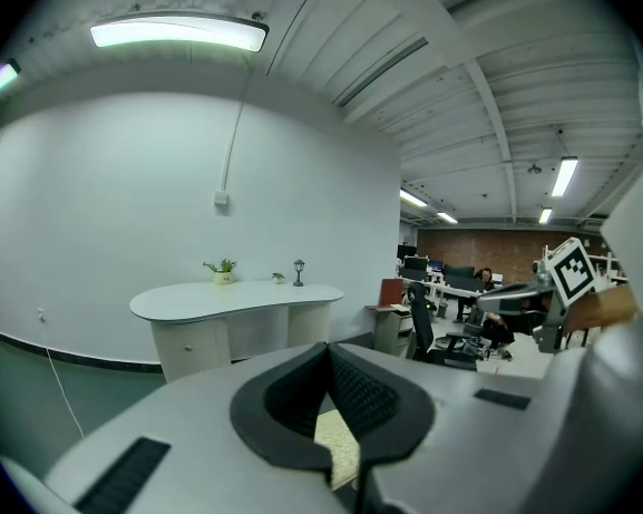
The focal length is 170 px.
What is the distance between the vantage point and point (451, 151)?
1.853m

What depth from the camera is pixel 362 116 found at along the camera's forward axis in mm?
1469

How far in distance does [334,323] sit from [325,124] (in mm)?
1861

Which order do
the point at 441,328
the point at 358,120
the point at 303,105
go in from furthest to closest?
1. the point at 441,328
2. the point at 358,120
3. the point at 303,105

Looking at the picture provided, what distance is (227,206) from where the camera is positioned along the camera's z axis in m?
1.068

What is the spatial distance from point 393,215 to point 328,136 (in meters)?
1.122

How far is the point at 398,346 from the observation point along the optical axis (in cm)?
151.5

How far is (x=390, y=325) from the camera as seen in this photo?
167.2 centimetres

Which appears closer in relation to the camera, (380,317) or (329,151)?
(329,151)

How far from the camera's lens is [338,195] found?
143.8 cm

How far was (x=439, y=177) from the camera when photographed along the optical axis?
2709mm

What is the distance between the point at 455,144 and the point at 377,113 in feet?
3.977

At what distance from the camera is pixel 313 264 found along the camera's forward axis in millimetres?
1388

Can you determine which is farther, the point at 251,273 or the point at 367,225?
the point at 367,225

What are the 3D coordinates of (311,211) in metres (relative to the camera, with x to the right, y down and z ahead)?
(-0.083, -0.373, 1.341)

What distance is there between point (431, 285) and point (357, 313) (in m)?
2.502

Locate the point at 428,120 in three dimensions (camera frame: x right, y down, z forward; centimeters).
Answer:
(125.7, -164.1, 147.2)

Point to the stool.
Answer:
(337, 449)
